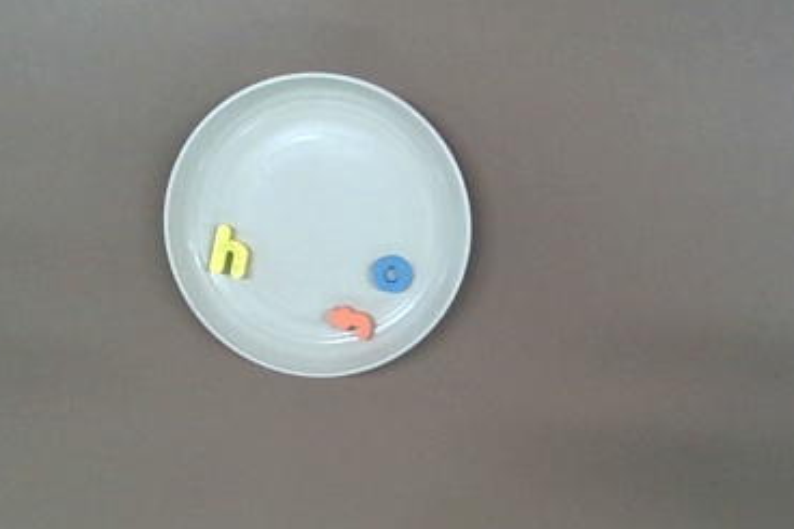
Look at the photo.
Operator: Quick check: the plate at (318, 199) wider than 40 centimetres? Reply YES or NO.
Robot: NO
